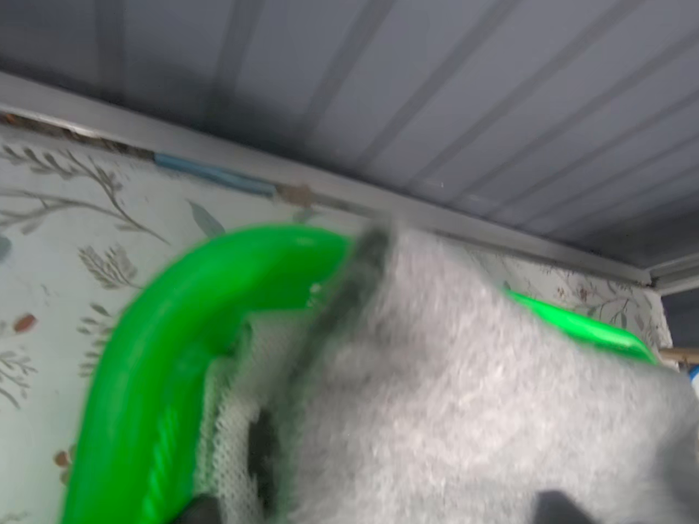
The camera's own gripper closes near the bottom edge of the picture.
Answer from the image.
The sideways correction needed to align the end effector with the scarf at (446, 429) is 2.9 cm to the right.
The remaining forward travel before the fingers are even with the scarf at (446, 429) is 4.6 cm.
